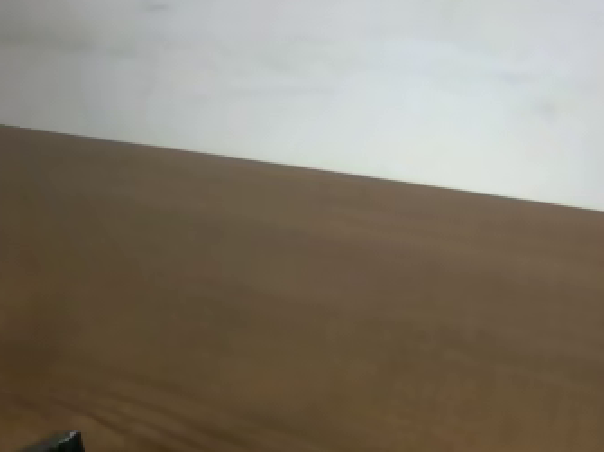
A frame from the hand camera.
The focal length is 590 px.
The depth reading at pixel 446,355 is 37.9 cm.
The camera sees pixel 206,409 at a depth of 34.8 cm.
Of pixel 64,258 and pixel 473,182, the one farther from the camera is pixel 473,182.
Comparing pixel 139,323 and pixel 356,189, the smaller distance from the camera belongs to pixel 139,323.
